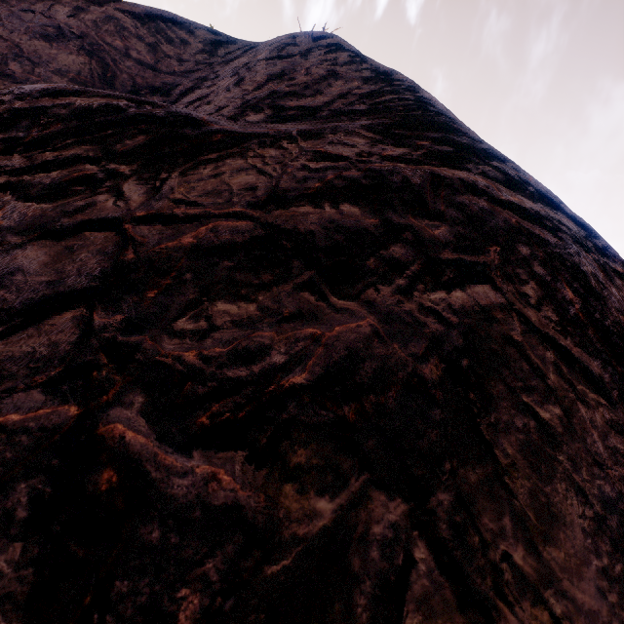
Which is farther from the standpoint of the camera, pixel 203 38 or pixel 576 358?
pixel 203 38

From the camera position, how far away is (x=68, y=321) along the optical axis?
100 centimetres

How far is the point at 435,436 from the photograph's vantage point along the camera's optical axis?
2.96 feet

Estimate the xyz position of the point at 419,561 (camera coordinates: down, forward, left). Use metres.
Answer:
(0.55, 0.69, -0.24)

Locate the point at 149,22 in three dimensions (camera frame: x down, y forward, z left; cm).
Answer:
(-819, 884, 460)

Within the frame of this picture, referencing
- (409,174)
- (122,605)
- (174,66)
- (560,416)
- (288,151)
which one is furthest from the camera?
(174,66)

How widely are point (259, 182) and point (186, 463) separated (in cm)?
151

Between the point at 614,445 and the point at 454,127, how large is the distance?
348 cm

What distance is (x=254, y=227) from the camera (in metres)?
1.44

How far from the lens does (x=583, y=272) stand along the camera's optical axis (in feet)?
5.64

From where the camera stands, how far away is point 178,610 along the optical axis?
0.55m

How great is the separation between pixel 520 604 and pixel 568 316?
125cm

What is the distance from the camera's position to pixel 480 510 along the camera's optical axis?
0.80 meters

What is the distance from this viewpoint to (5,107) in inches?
87.6

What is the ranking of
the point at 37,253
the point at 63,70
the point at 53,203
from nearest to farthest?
1. the point at 37,253
2. the point at 53,203
3. the point at 63,70

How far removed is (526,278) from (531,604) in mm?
1318

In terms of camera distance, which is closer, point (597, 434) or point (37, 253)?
point (597, 434)

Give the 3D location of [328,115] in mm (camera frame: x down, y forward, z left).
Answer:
(-2730, 4336, -224)

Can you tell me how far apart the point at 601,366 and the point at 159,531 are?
172 centimetres

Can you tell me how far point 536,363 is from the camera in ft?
3.97

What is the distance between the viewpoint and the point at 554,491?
35.6 inches

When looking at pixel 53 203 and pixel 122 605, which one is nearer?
pixel 122 605

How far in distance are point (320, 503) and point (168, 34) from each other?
12.5m
